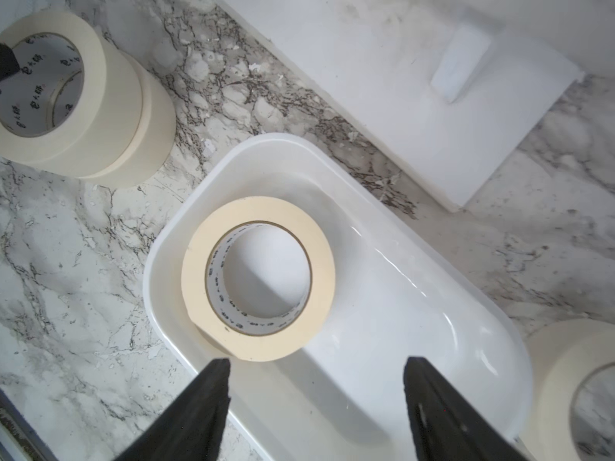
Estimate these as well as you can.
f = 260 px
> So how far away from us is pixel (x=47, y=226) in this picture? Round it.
Close to 26 centimetres.
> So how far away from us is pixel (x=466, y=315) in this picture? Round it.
Close to 19 centimetres.
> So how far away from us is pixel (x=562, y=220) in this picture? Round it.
Close to 21 centimetres.
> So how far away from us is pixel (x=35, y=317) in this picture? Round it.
Close to 25 centimetres.
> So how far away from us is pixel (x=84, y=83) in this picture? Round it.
Close to 18 centimetres.
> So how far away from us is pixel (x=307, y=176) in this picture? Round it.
Close to 22 centimetres.
